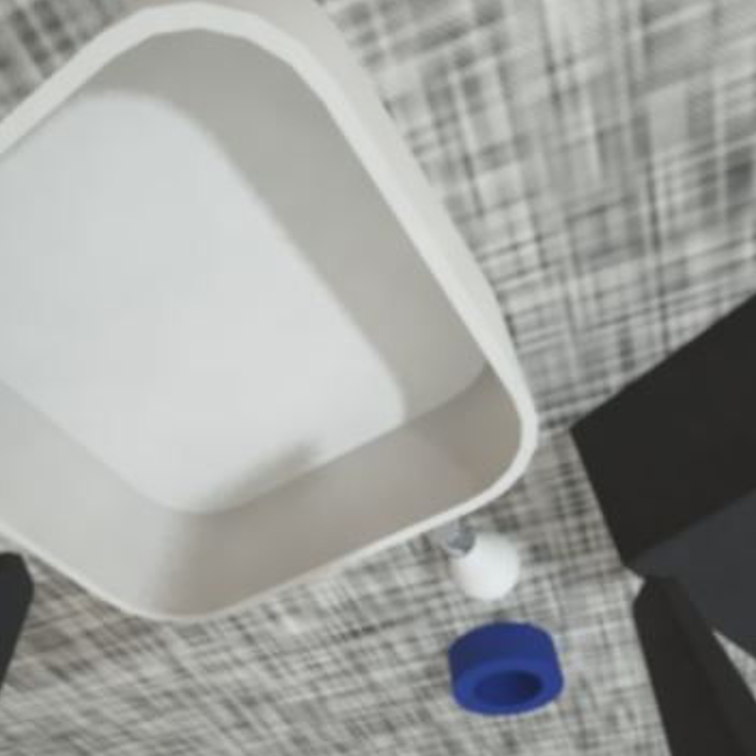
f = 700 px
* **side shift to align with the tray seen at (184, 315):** left 0.048 meters
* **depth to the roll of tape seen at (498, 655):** 0.310 meters
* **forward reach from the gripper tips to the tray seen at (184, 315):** 0.105 meters
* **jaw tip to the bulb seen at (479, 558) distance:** 0.148 meters
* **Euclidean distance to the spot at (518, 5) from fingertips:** 0.136 meters
